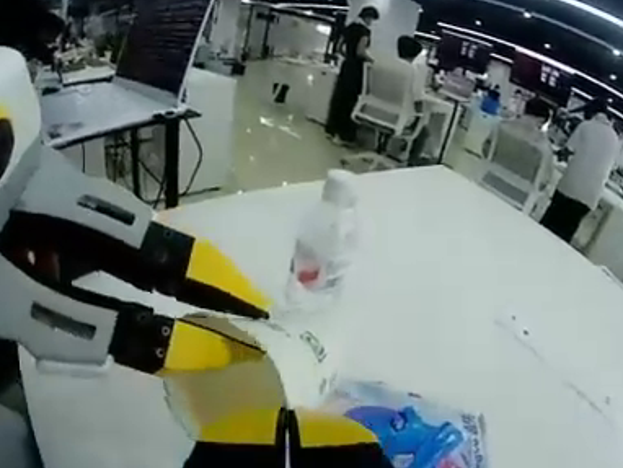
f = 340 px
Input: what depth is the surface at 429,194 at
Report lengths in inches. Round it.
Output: Maybe 33 in.
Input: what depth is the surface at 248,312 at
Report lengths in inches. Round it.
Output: Maybe 6 in.
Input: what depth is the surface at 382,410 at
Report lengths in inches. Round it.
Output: Maybe 11 in.
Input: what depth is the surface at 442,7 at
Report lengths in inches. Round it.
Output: Maybe 188 in.
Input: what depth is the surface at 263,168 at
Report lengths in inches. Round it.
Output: Maybe 111 in.
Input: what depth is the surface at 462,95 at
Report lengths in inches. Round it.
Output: Maybe 129 in.
